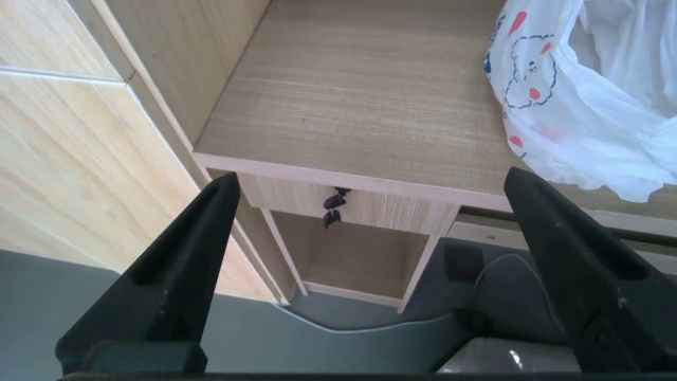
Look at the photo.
> Which of the two, the spot at pixel (609, 169) or the spot at pixel (385, 238), is further from the camera? Reply in plain English.
As for the spot at pixel (609, 169) and the spot at pixel (385, 238), the farther away is the spot at pixel (385, 238).
> Which is closer to the camera if you compare the spot at pixel (273, 253) and the spot at pixel (189, 359)? Reply in plain English.
Comparing the spot at pixel (273, 253) with the spot at pixel (189, 359), the nearer to the camera is the spot at pixel (189, 359).
> the spot at pixel (68, 149) further than 70 cm from cam
Return a boolean.
False
